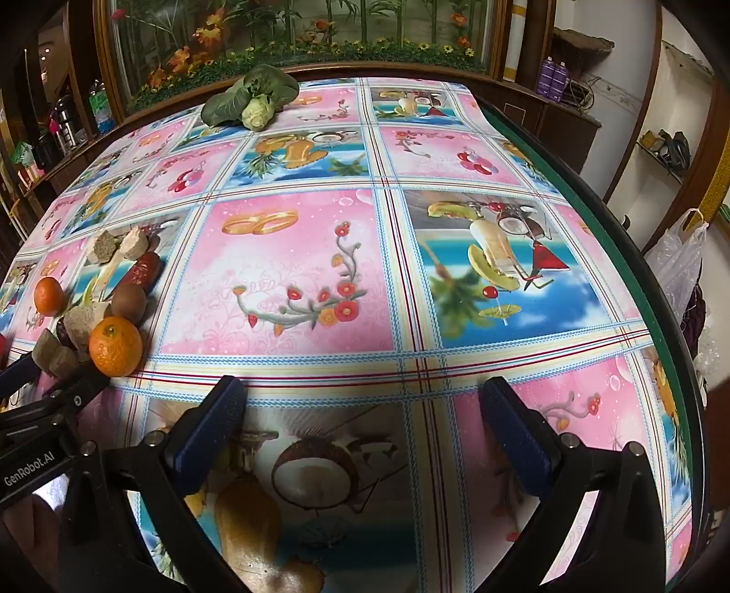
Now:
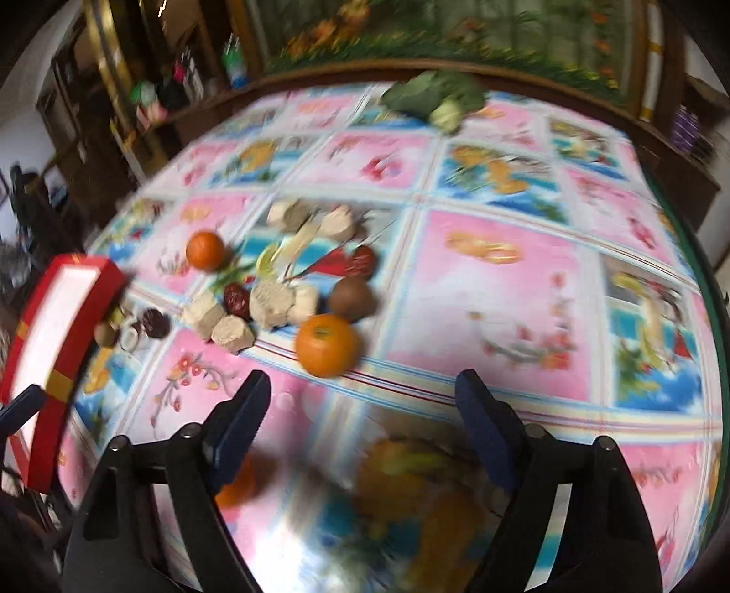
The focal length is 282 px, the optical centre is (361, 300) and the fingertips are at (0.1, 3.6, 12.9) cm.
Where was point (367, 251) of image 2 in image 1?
[149, 258]
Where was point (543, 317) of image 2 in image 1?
[321, 270]
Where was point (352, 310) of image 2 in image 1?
[130, 314]
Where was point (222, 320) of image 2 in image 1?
[56, 351]
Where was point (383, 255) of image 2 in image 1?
[167, 258]
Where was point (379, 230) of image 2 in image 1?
[167, 236]
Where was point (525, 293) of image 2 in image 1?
[299, 252]
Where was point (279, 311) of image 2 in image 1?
[82, 330]
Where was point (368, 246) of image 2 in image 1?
[154, 254]
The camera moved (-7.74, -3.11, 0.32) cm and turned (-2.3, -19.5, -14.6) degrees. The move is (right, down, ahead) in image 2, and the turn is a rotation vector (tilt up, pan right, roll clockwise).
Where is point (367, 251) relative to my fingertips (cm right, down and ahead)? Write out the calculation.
In image 1: (149, 258)
Lens distortion: too large to triangulate
Depth by eye ≈ 17.5 cm
Right of the camera = (x - centre x) × depth / focal length = (367 - 361) × 17.5 / 282 = 0.4 cm
Down from the camera = (y - centre y) × depth / focal length = (251 - 300) × 17.5 / 282 = -3.0 cm
From the fingertips = (right, down, depth) - fingertips = (0.4, -3.0, 17.5) - (0.1, 3.6, 12.9) = (0.3, -6.6, 4.6) cm
Is that point where the fingertips would close? no
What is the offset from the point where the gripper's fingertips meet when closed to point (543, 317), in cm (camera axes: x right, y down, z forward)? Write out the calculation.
In image 1: (321, 270)
Lens distortion: too large to triangulate
Depth by eye ≈ 14.6 cm
Right of the camera ≈ 11.1 cm
Down from the camera ≈ 1.0 cm
From the fingertips = (right, down, depth) - fingertips = (11.1, 1.0, 14.6) - (0.1, 3.6, 12.9) = (11.0, -2.6, 1.7) cm
Is that point where the fingertips would close? no
